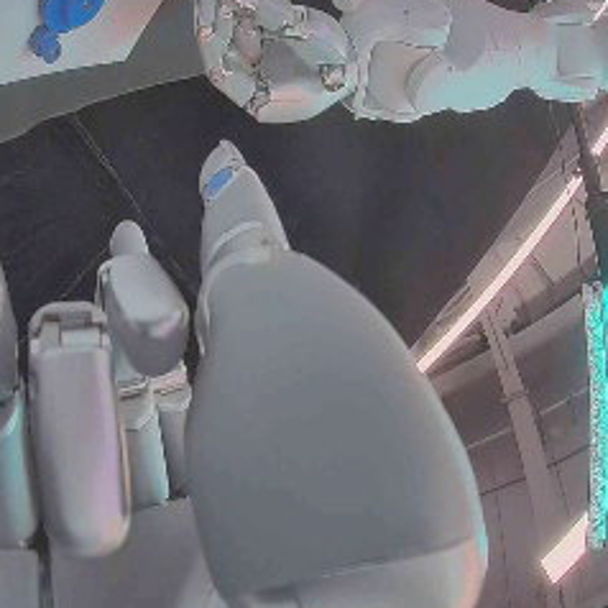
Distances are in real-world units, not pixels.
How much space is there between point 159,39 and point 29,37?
0.768 ft

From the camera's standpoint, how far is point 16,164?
55.6 cm

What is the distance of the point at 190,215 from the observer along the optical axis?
0.81 metres

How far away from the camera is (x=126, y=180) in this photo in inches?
30.34

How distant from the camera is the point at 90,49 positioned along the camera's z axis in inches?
10.05

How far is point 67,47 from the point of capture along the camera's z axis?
0.22 metres

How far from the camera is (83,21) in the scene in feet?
0.60

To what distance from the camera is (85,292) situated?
68.0 centimetres

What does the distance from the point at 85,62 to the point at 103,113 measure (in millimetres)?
549

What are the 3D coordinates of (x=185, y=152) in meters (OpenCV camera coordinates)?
(-0.275, -0.292, 0.751)

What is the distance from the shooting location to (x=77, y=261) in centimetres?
69.4

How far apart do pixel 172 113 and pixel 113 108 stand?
0.16 meters

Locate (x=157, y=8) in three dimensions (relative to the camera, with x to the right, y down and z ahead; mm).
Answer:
(-150, -265, 301)

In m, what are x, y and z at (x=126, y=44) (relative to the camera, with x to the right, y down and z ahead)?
(-0.190, -0.238, 0.309)

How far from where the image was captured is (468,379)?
2.76m

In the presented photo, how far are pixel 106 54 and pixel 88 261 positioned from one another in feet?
1.80
